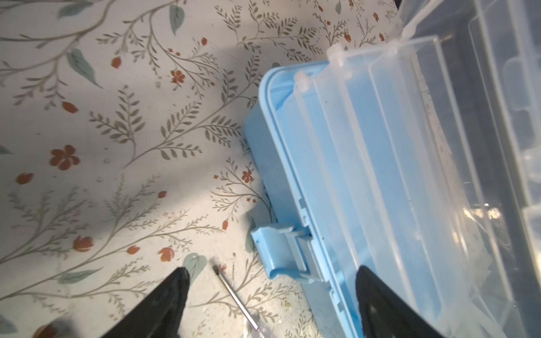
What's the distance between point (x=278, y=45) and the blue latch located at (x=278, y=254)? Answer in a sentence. The distance is about 23.6 centimeters.
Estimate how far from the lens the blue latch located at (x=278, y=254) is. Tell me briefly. Depth: 16.6 centimeters.
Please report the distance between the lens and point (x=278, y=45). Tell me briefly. Looks like 25.0 centimeters.
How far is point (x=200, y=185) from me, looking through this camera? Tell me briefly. Close to 18.1 centimeters.
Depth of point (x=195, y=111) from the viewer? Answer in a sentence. I'd say 18.9 centimeters.
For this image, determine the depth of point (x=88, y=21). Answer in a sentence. The depth is 15.9 centimeters.
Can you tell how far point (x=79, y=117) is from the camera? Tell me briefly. Approximately 14.8 centimeters.
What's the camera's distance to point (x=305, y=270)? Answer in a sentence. The depth is 14.4 centimeters.
